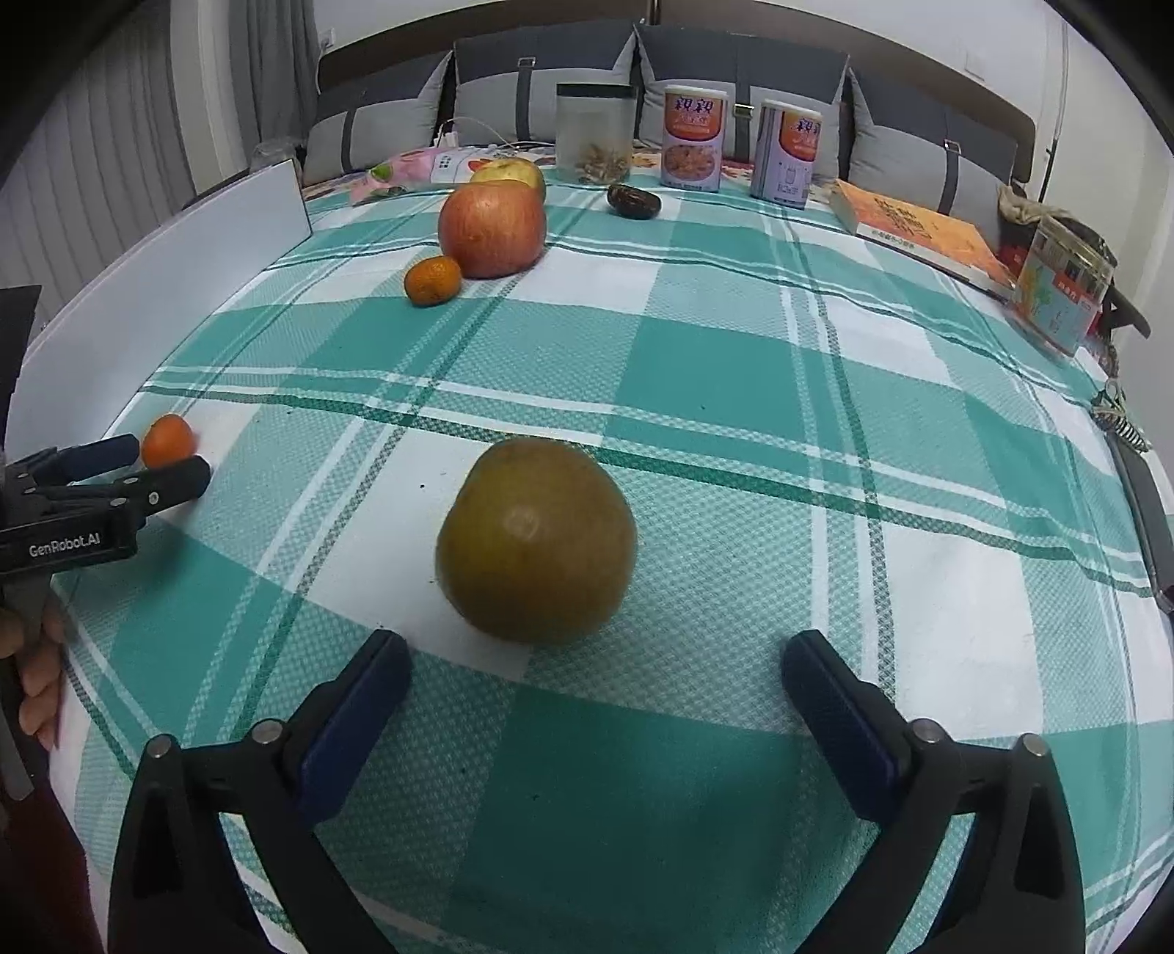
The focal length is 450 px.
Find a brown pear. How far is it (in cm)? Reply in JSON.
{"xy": [536, 540], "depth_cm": 8.5}
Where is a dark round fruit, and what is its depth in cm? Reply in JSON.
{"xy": [633, 200], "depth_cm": 29.6}
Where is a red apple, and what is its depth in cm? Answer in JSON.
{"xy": [494, 228], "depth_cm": 20.9}
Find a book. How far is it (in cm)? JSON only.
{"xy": [918, 228], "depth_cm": 32.3}
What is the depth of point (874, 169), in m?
0.780
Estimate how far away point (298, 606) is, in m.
0.117
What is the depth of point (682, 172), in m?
0.360
